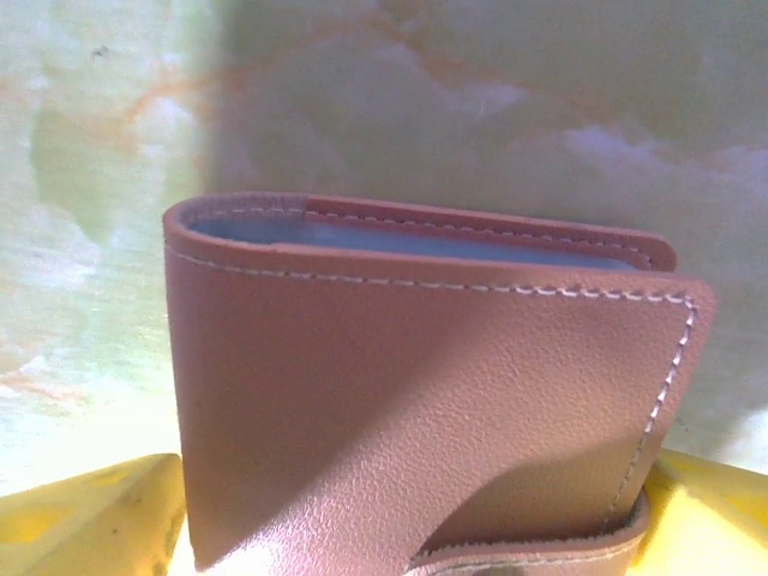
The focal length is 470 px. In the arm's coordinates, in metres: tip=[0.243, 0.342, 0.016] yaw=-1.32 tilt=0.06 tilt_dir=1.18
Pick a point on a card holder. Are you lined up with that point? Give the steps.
Card holder: pixel (423, 389)
Where the gripper would land: (396, 471)
Error right in the image ~ 0.005 m
Error up in the image ~ 0.035 m
Image right, in the arm's axes = (cos(yaw), sin(yaw)) = (cos(-1.32), sin(-1.32)) = (0.248, -0.969)
Image up, in the arm's axes = (-sin(yaw), cos(yaw)) = (0.969, 0.248)
Move = error right * image right + error up * image up = 0.005 * (0.248, -0.969) + 0.035 * (0.969, 0.248) = (0.035, 0.004) m
Goal = tip + move = (0.243, 0.342) + (0.035, 0.004) = (0.278, 0.346) m
Distance to move = sqrt(0.035**2 + 0.004**2) = 0.035 m
Lined up (within 0.02 m)? 0.035 >= 0.02, so no
